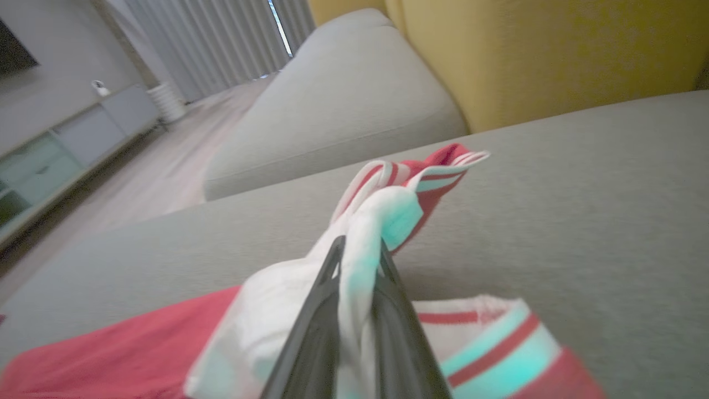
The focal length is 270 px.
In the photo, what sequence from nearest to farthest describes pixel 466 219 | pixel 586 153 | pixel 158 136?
pixel 466 219 → pixel 586 153 → pixel 158 136

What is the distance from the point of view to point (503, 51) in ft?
1.186

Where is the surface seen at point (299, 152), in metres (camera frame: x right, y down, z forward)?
(-0.104, -0.132, 0.516)

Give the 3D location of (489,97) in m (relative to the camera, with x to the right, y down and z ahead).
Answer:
(0.210, -0.194, 0.420)

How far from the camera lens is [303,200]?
0.306m

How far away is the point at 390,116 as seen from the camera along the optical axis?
49.1 cm

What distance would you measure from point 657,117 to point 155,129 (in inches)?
145.54

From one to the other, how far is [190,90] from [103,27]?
3.372 feet

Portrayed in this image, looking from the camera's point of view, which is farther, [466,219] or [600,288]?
[466,219]

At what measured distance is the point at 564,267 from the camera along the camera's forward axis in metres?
0.160

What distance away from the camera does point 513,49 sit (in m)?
0.352

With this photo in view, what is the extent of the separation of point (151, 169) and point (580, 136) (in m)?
2.370

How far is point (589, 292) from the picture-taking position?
0.146 metres

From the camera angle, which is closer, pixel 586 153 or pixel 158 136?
pixel 586 153

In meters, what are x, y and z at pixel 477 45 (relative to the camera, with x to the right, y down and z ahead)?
(0.181, -0.260, 0.396)

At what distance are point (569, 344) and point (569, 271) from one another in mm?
45

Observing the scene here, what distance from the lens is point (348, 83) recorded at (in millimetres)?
644

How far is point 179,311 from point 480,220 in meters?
0.240

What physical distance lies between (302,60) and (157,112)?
7.666ft

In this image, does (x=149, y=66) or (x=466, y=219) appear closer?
(x=466, y=219)

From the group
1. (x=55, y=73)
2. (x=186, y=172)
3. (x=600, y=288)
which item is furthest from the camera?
(x=55, y=73)

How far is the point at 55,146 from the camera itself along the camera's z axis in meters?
1.746

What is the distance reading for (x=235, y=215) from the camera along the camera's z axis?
32.9 centimetres
